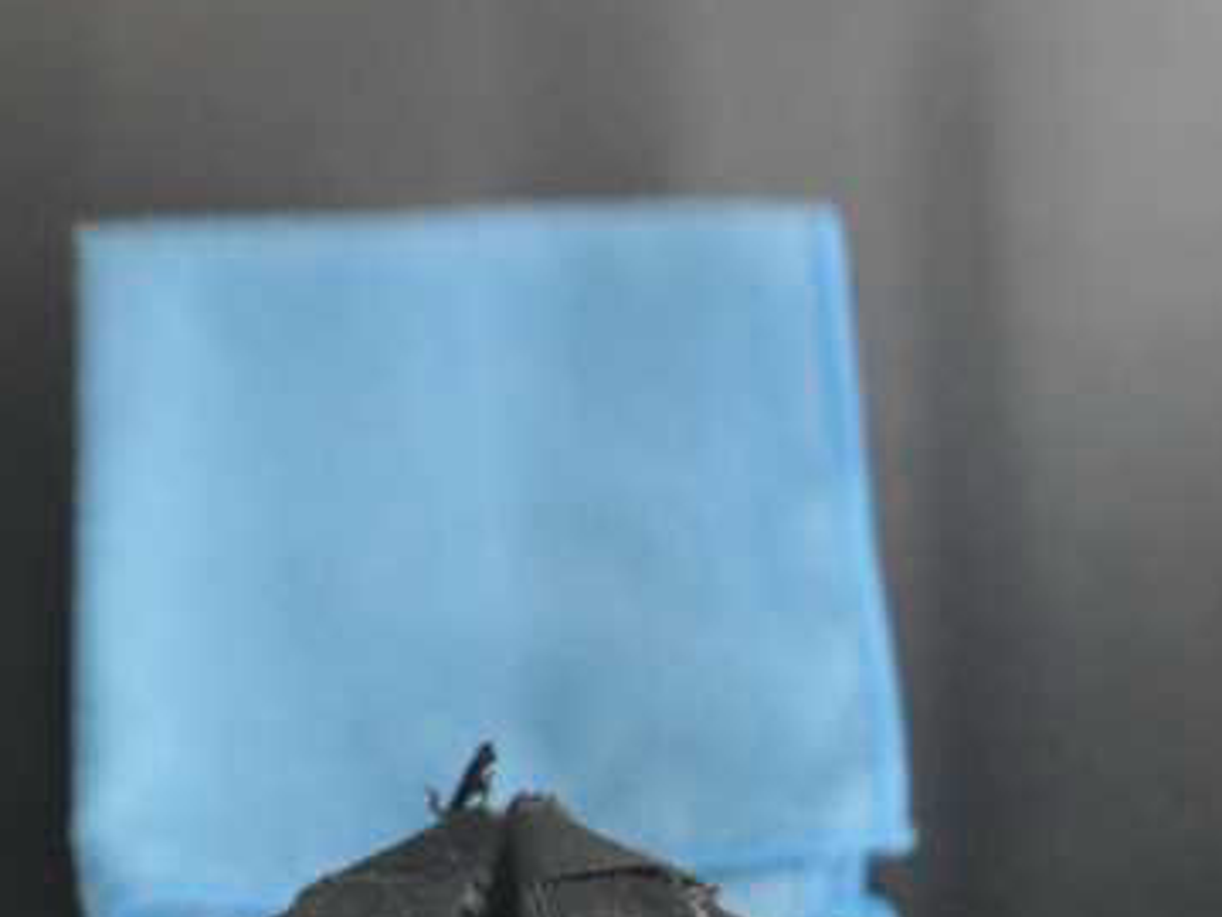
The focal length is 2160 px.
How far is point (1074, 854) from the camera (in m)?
0.389
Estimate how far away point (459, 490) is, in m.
0.400
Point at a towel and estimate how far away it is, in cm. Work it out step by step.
Location: (483, 538)
Opposite edges: (74, 593), (879, 577)
Apparent size = √((879 - 74)² + (593 - 577)²) = 805 px
Physical size ≈ 14.8 cm
Depth = focal length · physical size / apparent size = 2160 · 14.8 / 805 = 39.7 cm
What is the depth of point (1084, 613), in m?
0.402
